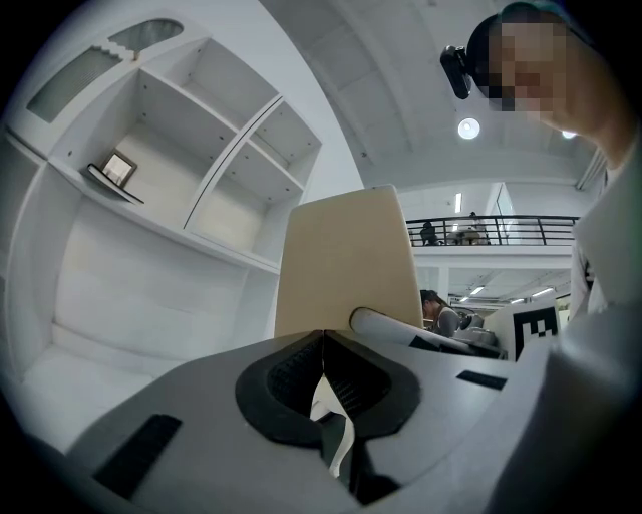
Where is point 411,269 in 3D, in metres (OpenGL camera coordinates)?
(0.091, -0.014, -0.141)

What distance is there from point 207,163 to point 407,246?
0.71m

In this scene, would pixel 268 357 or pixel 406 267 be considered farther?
pixel 406 267

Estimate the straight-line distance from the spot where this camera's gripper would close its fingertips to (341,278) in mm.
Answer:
60

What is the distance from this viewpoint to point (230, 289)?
54.9cm

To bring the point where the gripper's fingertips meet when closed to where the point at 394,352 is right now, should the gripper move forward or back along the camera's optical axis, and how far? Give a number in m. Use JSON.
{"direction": "back", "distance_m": 0.041}

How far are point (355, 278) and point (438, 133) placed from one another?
5.16m

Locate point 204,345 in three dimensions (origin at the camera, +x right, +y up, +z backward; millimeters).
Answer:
(-456, -348, -445)

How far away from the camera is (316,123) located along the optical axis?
98.4cm

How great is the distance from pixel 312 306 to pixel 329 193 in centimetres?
106.5

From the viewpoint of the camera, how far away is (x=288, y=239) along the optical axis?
0.672 ft

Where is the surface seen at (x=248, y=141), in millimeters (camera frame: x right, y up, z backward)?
(-217, 338, -356)

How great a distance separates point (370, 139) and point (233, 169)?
4583mm

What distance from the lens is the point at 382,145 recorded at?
3.58 metres

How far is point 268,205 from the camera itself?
669 millimetres

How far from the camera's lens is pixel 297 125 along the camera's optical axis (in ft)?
1.78

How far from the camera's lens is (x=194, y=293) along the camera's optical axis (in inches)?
17.43

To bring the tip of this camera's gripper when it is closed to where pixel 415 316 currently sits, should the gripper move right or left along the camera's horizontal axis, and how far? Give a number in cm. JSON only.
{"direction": "right", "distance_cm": 7.8}

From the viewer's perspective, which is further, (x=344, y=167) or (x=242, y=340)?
(x=344, y=167)

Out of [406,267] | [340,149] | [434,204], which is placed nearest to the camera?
[406,267]

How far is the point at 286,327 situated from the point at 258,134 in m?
0.85

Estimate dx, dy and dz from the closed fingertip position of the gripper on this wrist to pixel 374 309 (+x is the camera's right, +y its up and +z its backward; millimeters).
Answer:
(42, 2, -26)

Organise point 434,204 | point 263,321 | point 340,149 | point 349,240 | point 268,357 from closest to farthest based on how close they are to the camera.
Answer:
point 268,357
point 349,240
point 263,321
point 340,149
point 434,204

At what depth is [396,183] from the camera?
3.83 m

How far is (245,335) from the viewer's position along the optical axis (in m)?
0.48

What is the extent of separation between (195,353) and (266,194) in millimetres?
707

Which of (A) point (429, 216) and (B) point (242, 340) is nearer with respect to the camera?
(B) point (242, 340)
